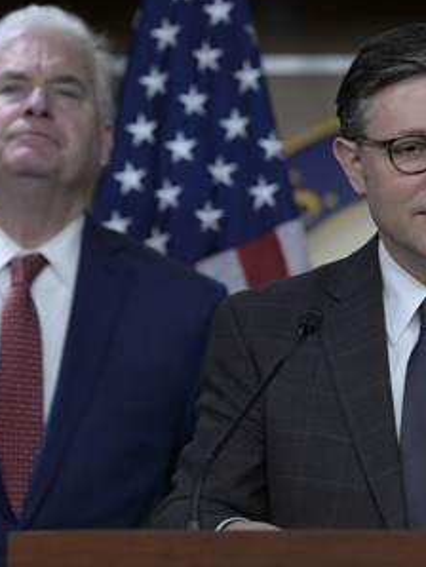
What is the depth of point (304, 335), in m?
3.915
